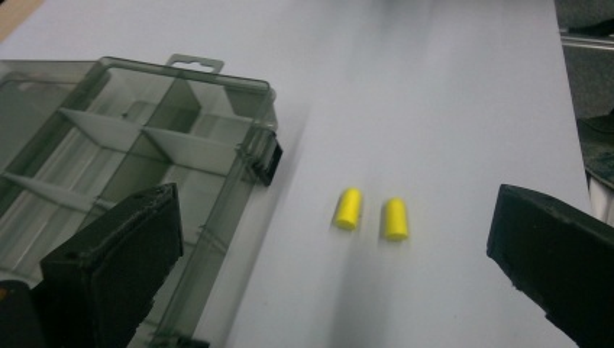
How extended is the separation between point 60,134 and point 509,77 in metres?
0.32

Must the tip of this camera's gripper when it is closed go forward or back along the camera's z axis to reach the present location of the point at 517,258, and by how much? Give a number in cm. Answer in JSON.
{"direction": "back", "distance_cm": 3.4}

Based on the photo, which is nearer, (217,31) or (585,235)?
(585,235)

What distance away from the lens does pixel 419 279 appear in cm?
17.5

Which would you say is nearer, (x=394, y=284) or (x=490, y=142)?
(x=394, y=284)

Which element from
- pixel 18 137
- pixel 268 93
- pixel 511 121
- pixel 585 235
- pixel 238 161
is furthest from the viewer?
pixel 18 137

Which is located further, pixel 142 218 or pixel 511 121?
pixel 511 121

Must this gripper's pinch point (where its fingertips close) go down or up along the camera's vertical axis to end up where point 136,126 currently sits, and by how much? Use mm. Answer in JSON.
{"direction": "up", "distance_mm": 36}

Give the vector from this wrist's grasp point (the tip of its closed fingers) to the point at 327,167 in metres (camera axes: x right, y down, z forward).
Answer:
(0.005, -0.012, 0.100)

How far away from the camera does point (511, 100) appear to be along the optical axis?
22.8cm

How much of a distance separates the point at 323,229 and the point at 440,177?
0.08m

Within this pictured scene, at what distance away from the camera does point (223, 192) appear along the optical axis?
16.3 centimetres

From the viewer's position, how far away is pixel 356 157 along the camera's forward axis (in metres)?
0.21

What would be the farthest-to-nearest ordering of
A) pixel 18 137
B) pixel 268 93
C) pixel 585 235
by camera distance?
pixel 18 137 > pixel 268 93 > pixel 585 235

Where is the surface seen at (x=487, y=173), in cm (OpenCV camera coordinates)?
(11.6, -0.1, 20.2)

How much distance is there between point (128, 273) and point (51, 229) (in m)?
0.19

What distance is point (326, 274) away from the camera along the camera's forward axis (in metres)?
0.18

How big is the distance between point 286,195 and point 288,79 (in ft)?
0.34

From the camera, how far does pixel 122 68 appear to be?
223 millimetres

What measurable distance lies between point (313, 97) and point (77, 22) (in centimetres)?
26.8

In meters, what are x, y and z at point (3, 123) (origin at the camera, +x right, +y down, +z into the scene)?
(-0.245, -0.041, 0.252)

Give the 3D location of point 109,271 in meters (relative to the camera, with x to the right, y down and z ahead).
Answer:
(-0.036, 0.018, 0.057)

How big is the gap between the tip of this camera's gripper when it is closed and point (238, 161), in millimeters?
76

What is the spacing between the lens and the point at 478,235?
7.23 inches

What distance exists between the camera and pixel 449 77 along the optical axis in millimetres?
243

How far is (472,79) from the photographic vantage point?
0.24 metres

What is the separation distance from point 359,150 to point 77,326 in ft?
0.61
